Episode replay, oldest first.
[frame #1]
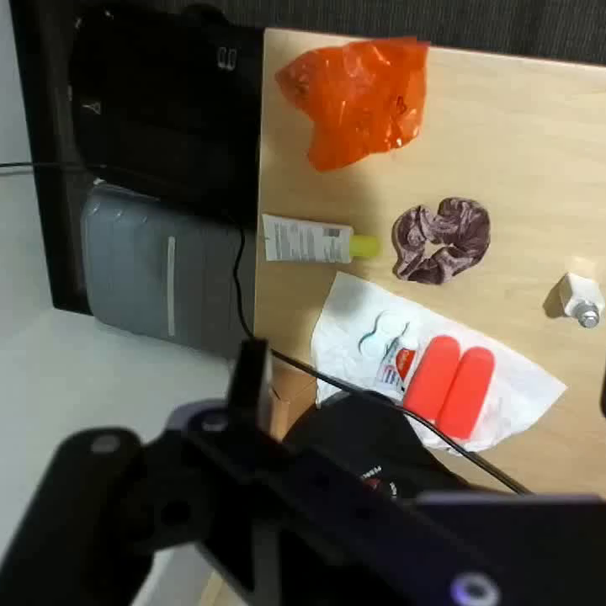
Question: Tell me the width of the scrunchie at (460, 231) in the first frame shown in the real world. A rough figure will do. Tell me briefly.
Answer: Something like 10 centimetres.

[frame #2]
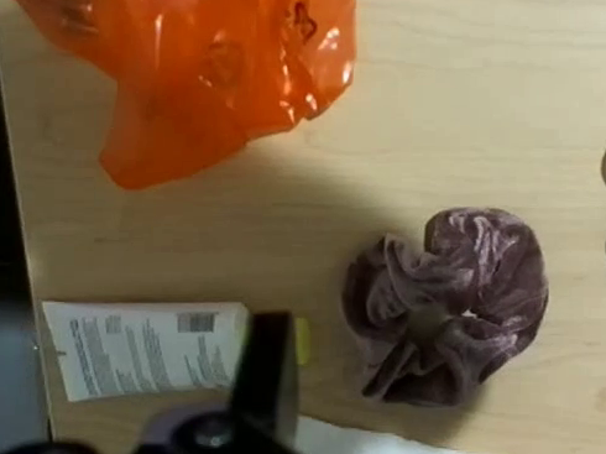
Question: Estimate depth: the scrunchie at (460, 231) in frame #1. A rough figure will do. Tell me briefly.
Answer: 60 centimetres, roughly.

